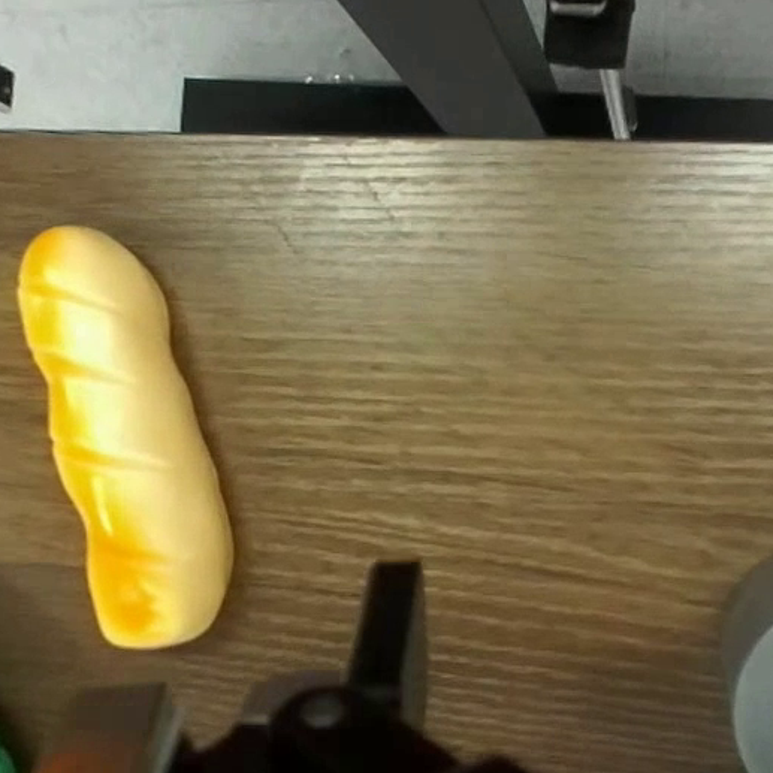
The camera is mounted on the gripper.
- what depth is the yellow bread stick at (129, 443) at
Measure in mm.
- 255 mm
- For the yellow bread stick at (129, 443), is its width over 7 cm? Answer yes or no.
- no
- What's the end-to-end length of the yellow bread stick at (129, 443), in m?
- 0.10 m
